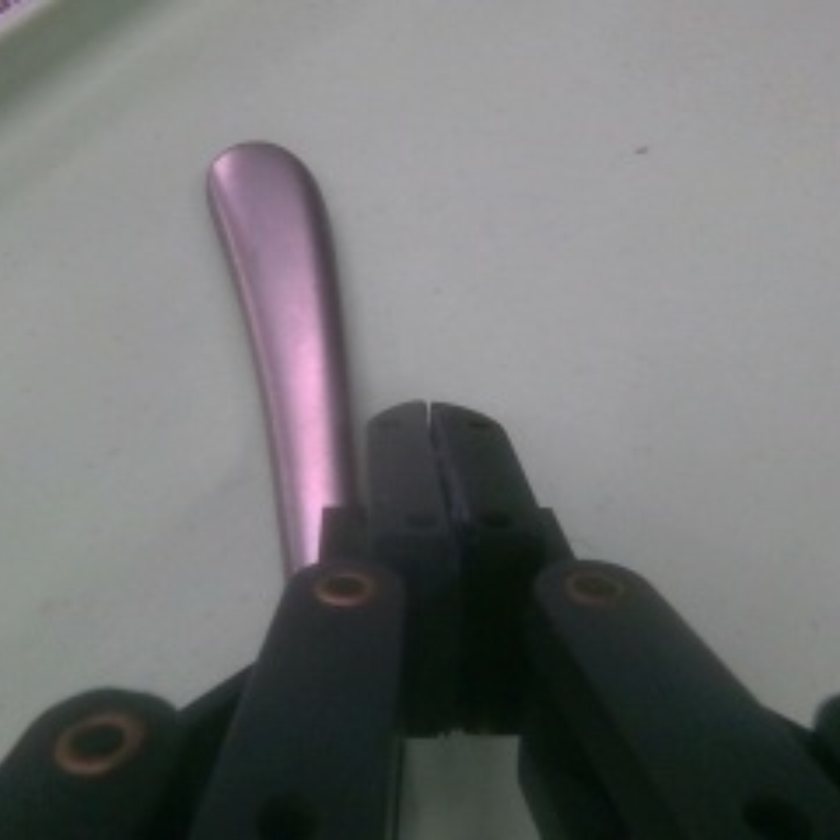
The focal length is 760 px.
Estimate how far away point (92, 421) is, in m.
0.115
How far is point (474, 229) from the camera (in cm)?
13.1
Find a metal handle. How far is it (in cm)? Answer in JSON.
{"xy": [288, 330], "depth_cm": 11.9}
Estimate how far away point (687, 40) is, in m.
0.150
